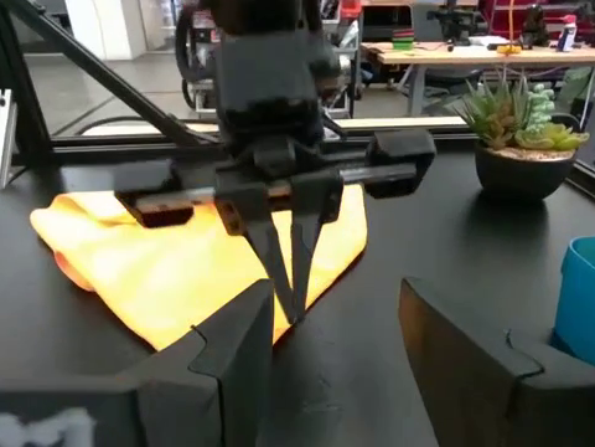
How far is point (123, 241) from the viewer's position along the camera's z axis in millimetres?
363

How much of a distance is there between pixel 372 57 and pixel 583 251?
6.777 feet

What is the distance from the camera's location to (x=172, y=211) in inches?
10.07

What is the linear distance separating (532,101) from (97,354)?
48.2cm

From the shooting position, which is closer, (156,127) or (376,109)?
(156,127)

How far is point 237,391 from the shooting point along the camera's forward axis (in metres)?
0.067

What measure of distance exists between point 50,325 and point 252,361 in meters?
0.276

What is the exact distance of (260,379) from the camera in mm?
88

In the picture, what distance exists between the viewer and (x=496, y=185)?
44.6 cm

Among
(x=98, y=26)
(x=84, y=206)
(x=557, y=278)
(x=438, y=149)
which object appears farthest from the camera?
(x=98, y=26)

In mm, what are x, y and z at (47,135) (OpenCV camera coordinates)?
(-353, -123, 563)

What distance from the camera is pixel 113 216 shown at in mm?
389

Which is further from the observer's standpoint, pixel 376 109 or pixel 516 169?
pixel 376 109

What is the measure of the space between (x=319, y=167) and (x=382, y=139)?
1.54 inches

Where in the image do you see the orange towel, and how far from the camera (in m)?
(159, 268), 0.331 m

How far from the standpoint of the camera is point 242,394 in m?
0.071

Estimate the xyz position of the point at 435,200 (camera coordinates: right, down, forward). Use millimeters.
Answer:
(157, -26, 455)

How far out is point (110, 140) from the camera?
0.601 m
